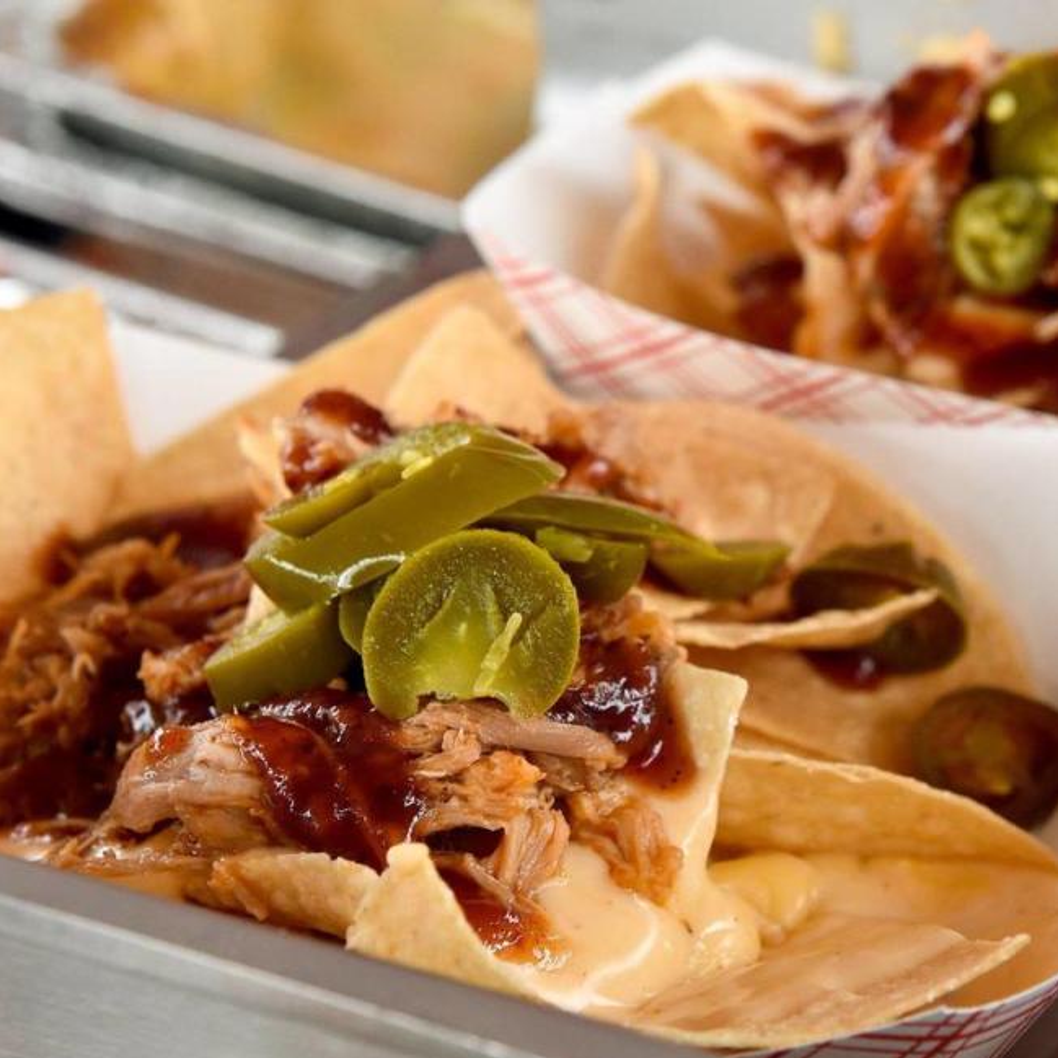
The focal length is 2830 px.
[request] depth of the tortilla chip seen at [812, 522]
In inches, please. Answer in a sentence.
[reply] In camera coordinates, the tortilla chip seen at [812, 522] has a depth of 14.3 in.
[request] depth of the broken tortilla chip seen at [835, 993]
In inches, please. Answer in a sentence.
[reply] In camera coordinates, the broken tortilla chip seen at [835, 993] has a depth of 11.2 in.
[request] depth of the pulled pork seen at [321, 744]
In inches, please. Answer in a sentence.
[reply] In camera coordinates, the pulled pork seen at [321, 744] has a depth of 11.5 in.
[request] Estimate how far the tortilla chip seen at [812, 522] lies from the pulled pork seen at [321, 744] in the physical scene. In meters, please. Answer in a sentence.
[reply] The tortilla chip seen at [812, 522] lies at a distance from the pulled pork seen at [321, 744] of about 0.091 m.
